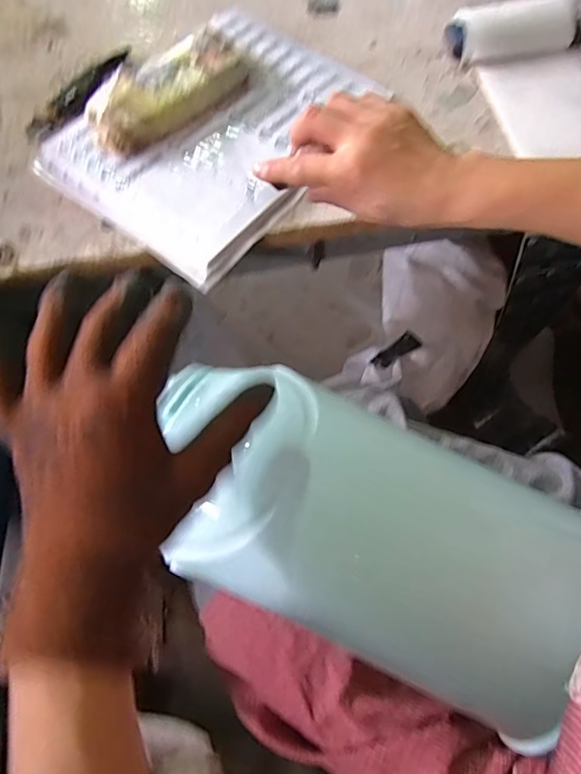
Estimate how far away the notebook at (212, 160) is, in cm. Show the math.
Endpoints: (278, 32), (120, 232)
Physical size ~ 22.8 cm
Size in pixels = sqrt((278 - 120)**2 + (232 - 32)**2) = 255 px
Focal length ~ 510 px
Distance = focal length * physical size / size in pixels = 510 * 22.8 / 255 = 45.6 cm
